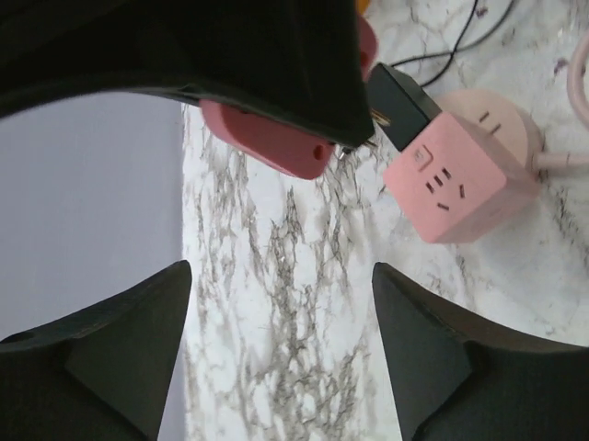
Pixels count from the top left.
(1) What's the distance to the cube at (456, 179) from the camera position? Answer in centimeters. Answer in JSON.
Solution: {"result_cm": 20.5}
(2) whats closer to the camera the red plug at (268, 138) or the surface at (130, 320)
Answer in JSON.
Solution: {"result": "surface at (130, 320)"}
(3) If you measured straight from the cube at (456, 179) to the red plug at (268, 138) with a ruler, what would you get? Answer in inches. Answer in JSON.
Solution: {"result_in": 5.1}
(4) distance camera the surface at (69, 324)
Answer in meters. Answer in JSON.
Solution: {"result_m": 0.083}
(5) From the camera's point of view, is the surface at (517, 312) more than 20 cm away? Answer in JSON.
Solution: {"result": true}
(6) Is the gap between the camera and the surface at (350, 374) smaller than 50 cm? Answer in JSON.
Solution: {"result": true}
